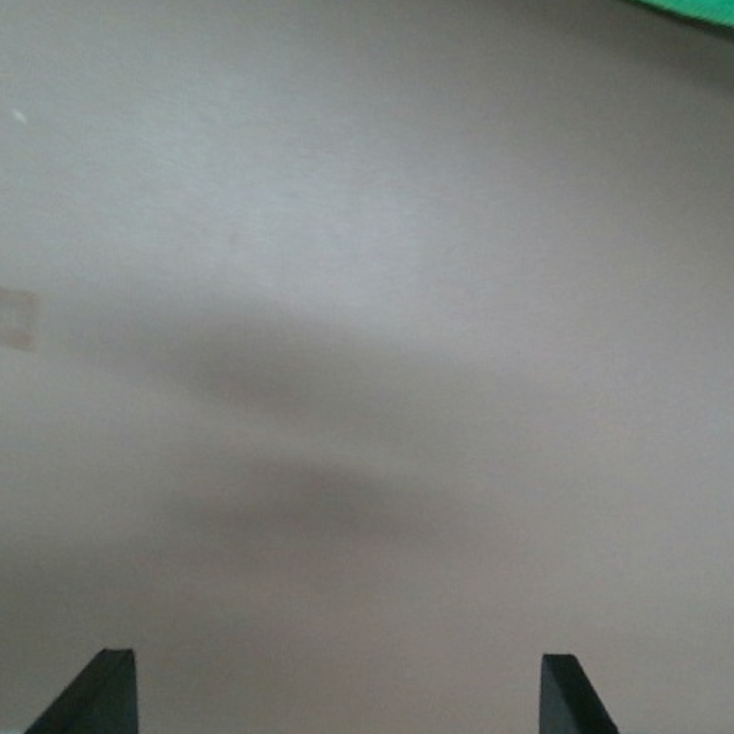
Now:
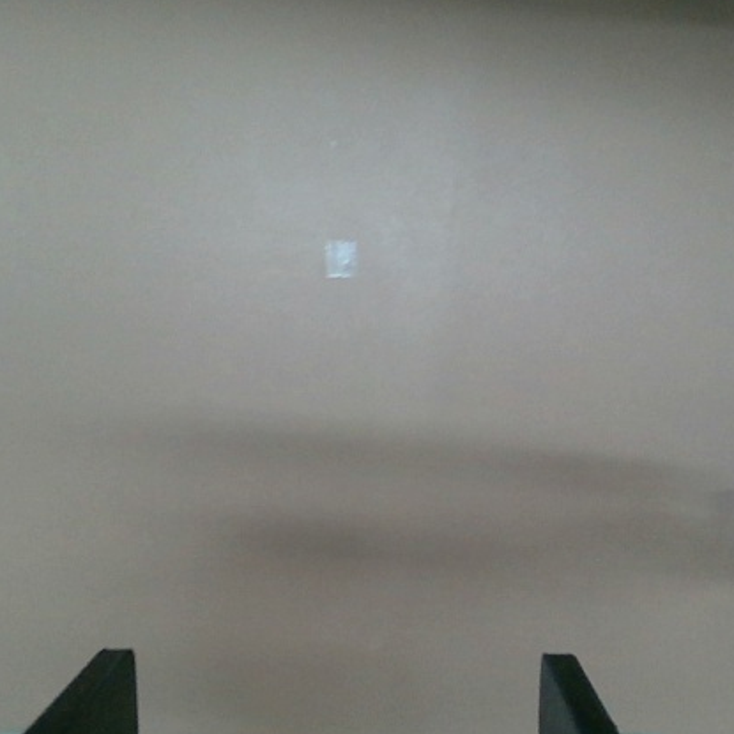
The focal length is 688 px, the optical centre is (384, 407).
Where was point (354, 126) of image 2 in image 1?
[55, 106]
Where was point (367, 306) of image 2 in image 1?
[41, 417]
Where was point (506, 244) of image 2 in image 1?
[293, 358]
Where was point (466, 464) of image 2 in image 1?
[178, 682]
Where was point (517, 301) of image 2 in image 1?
[296, 449]
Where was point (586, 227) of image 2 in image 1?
[425, 353]
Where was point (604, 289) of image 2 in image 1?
[436, 452]
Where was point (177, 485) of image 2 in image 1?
out of view
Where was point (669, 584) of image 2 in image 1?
out of view
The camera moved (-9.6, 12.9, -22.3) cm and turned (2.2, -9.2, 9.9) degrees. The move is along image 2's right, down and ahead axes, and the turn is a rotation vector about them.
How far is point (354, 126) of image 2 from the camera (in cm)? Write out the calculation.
Match in image 1: (55, 106)
Lens distortion: small
With the camera's turn undone = (55, 106) rotated by (-2.2, 9.2, -9.9) degrees = (145, 202)
Parallax in x = 145 − 354 = -209 px
Pixels from centre = 145 − 384 = -239 px
Depth = (focal length × move right − pixels from centre × move ahead) / parallax = (688 × (-9.6) − (-239) × (-22.3)) / (-209) = (-6604.8 − 5329.7) / (-209) = -11934.5 / (-209) = 57.1 cm
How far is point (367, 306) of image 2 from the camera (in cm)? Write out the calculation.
Match in image 1: (41, 417)
Lens distortion: small
With the camera's turn undone = (41, 417) rotated by (-2.2, 9.2, -9.9) degrees = (177, 488)
Parallax in x = 177 − 367 = -190 px
Pixels from centre = 177 − 384 = -207 px
Depth = (focal length × move right − pixels from centre × move ahead) / parallax = (688 × (-9.6) − (-207) × (-22.3)) / (-190) = (-6604.8 − 4616.1) / (-190) = -11220.9 / (-190) = 59.1 cm
